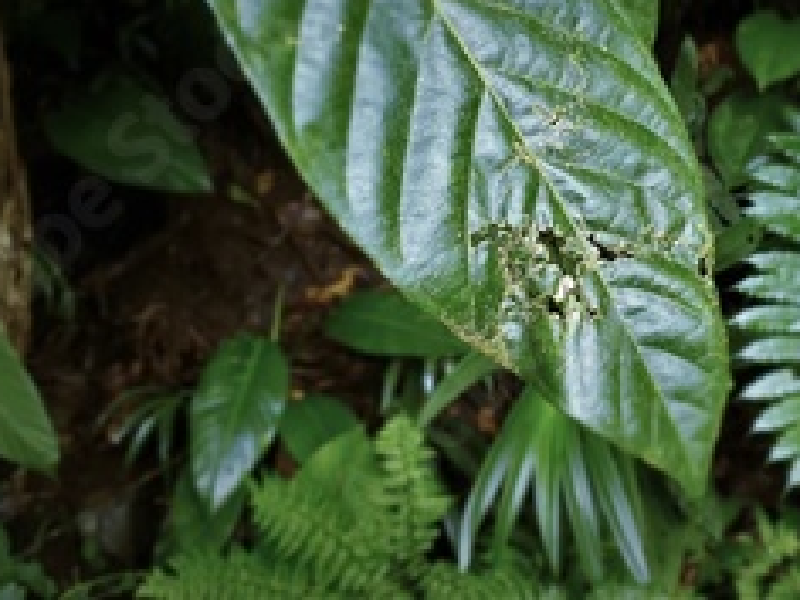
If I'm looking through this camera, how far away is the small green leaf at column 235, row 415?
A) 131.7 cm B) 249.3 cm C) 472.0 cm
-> A)
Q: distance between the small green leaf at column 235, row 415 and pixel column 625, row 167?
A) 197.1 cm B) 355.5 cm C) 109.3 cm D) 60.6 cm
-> D)
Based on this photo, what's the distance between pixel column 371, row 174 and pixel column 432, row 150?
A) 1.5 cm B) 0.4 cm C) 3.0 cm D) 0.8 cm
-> C)
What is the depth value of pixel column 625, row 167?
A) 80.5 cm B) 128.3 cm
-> A)
